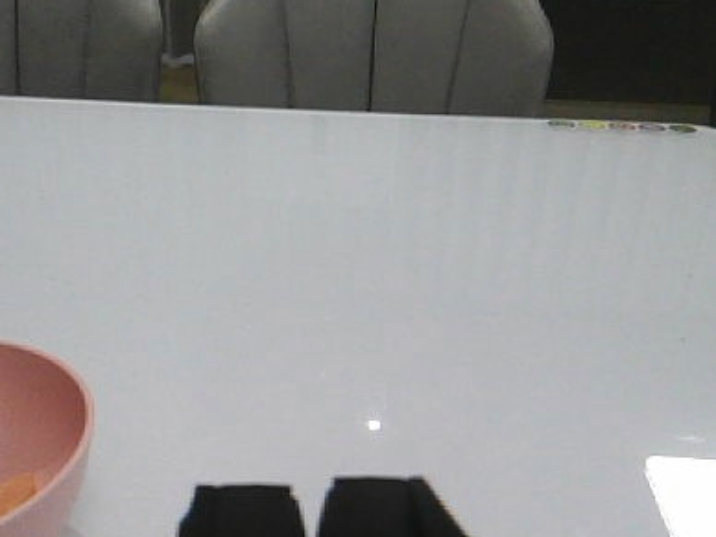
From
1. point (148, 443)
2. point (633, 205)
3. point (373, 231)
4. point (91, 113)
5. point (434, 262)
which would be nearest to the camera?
point (148, 443)

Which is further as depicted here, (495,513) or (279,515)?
(495,513)

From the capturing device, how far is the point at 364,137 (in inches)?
32.31

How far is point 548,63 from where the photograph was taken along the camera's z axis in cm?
117.9

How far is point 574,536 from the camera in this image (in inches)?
14.51

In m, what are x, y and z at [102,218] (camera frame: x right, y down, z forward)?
(-0.180, -0.035, 0.630)

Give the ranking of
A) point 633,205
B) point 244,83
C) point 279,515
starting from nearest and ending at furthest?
point 279,515
point 633,205
point 244,83

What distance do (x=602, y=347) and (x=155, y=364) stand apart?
24.1 centimetres

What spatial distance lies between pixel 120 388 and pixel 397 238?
246 millimetres

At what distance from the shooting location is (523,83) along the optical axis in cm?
118.7

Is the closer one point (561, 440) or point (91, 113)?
point (561, 440)

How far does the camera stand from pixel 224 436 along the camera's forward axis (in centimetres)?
41.0

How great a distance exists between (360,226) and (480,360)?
0.185 meters

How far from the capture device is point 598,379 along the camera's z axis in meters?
0.477

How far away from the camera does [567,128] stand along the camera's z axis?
86.5 centimetres

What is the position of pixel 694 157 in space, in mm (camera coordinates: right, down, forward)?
(283, -93, 802)

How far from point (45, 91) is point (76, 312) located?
93.1cm

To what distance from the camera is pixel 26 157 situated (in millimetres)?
732

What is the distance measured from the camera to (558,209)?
0.685 meters

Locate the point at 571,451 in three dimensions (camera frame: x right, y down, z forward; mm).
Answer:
(96, 83, 420)

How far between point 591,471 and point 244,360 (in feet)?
0.585

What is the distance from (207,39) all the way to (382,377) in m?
0.831

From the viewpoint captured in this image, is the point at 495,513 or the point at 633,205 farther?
the point at 633,205
